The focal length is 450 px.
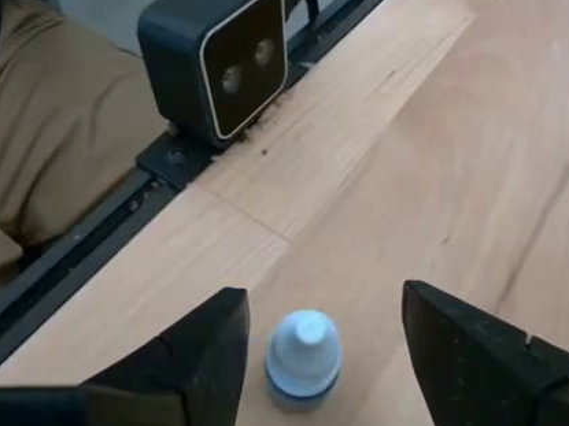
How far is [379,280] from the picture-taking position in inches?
5.75

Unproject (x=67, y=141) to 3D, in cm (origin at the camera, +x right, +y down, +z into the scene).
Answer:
(-21.6, -7.1, 44.3)

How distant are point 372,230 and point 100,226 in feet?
0.311

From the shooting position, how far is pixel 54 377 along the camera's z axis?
0.414ft

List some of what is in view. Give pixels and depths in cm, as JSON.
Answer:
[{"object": "lone bottle", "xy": [299, 356], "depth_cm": 11.5}]

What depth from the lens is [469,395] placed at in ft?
0.248

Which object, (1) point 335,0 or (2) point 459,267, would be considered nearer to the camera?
(2) point 459,267

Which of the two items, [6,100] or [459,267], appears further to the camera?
[6,100]

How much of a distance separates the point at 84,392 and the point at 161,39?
0.397ft

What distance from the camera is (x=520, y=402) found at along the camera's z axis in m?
0.062

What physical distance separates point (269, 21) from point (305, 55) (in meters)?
0.057

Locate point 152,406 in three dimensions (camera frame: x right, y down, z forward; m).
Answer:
(-0.014, 0.021, 0.048)

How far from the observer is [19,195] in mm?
440

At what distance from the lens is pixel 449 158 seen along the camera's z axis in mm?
175

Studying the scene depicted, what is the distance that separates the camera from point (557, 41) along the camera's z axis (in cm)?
21.7

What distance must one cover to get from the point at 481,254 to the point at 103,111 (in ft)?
1.316

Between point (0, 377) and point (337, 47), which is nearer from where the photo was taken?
point (0, 377)

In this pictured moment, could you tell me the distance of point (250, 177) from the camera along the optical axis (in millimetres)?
167
